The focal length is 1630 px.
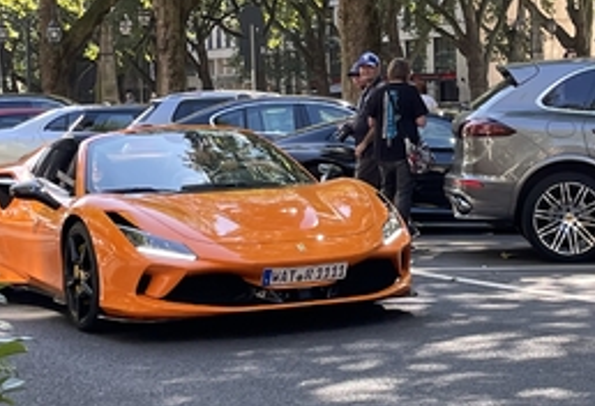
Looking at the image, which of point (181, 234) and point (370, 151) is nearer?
point (181, 234)

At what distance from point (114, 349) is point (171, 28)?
25.5 m

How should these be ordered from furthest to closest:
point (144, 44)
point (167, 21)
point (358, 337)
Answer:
point (144, 44)
point (167, 21)
point (358, 337)

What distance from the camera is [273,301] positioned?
32.6ft

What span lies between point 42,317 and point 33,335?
106 cm

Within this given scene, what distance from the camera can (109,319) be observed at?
10597mm

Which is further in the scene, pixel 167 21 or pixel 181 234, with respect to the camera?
pixel 167 21

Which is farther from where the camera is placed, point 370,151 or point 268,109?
point 268,109

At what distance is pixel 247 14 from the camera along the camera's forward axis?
3187cm

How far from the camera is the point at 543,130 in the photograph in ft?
46.9

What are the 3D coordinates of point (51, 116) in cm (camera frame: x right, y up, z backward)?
(-375, 133, -2524)

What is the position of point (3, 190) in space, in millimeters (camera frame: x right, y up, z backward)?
(-2279, 103, -12864)

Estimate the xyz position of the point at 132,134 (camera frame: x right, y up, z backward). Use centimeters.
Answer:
(-116, 48, -1162)

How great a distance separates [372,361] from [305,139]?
10705mm

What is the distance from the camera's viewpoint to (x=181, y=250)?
993cm

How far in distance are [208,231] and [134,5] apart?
5439 centimetres

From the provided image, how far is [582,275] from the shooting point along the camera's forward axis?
13162 millimetres

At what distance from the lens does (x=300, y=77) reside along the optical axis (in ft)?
262

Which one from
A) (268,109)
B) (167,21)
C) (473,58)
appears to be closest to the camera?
(268,109)

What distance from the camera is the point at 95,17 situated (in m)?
42.0

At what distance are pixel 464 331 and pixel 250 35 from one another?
22721 millimetres

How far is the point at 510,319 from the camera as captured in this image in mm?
10458

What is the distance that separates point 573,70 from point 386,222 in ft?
15.0
